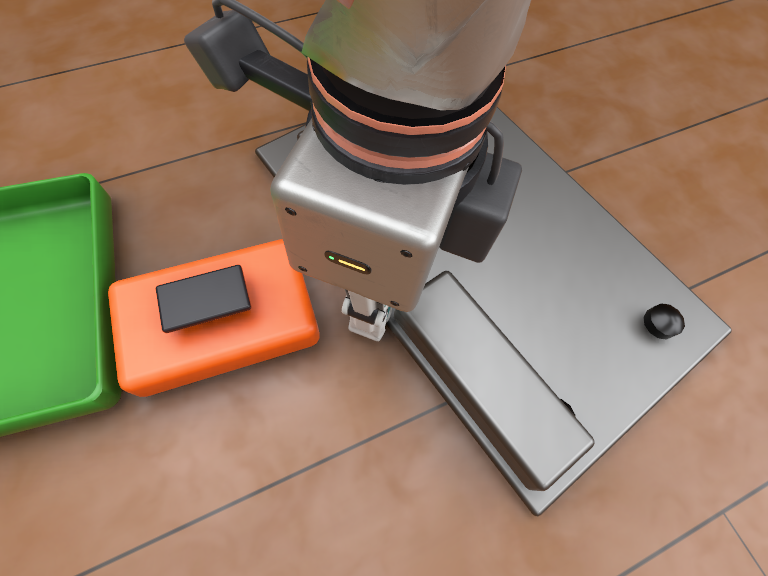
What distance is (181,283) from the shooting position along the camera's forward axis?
0.929ft

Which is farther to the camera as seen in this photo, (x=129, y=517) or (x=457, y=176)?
(x=129, y=517)

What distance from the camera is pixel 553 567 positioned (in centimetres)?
27.7

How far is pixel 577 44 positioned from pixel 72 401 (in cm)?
56.2

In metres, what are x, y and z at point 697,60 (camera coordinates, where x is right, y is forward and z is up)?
(0.342, 0.479, 0.248)

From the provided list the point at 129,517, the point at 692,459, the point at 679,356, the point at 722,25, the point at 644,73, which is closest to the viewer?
the point at 129,517

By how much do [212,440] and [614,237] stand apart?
35.0 centimetres

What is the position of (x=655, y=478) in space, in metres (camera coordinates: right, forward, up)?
(0.187, 0.302, -0.131)

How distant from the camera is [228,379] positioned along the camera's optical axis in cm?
31.1

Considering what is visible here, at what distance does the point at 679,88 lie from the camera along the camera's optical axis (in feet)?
1.507

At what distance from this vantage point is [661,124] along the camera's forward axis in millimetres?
437

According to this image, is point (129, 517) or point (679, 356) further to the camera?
point (679, 356)

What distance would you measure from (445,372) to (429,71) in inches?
8.54

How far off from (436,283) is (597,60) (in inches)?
13.56

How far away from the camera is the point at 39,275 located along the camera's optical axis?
0.329 m

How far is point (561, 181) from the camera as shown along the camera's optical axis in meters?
0.390

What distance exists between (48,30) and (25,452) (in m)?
0.405

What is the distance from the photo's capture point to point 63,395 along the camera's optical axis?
0.970 ft

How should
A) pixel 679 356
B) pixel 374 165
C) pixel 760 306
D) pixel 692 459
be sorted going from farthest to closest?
pixel 760 306
pixel 679 356
pixel 692 459
pixel 374 165

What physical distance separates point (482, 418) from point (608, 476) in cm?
10.4

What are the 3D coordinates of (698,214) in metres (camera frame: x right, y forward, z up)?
(0.283, 0.395, 0.066)

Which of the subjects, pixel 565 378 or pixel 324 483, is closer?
pixel 324 483

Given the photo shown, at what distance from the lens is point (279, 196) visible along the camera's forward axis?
145 mm
